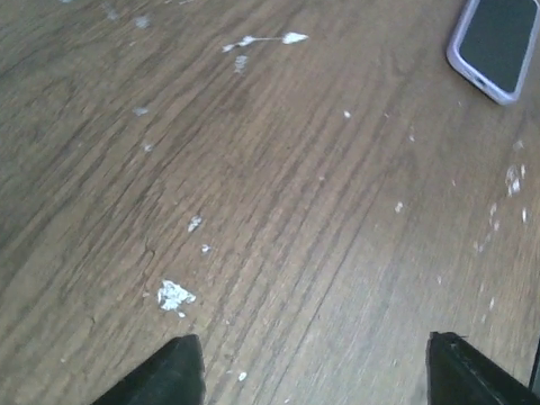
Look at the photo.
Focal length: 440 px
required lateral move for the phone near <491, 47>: Right
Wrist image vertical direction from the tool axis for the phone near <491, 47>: Up
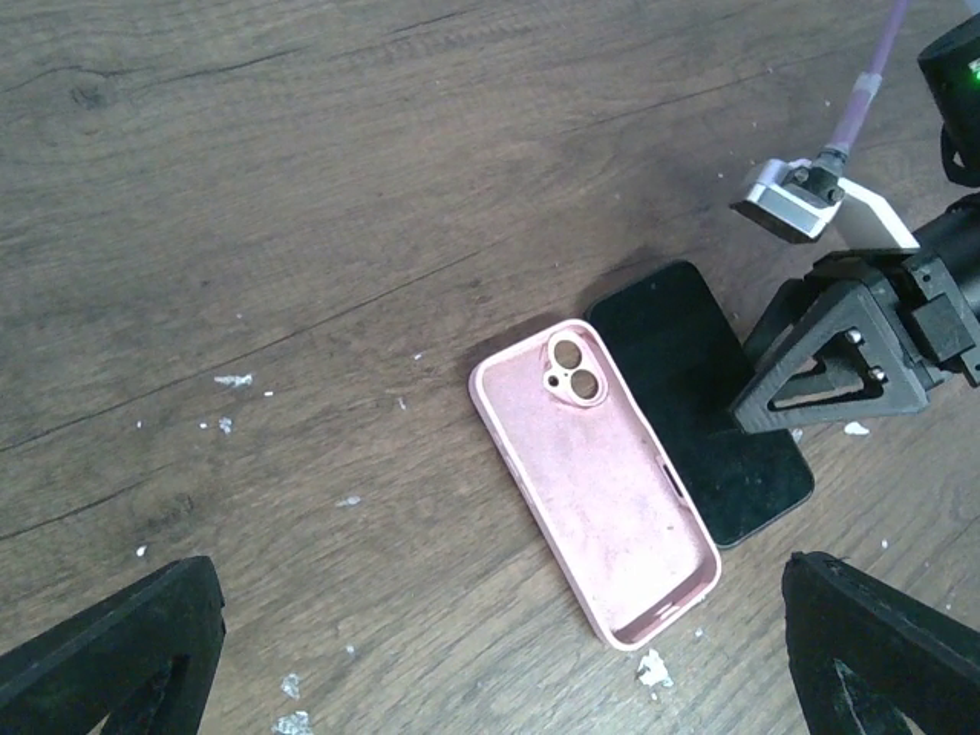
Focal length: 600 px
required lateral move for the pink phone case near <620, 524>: Right
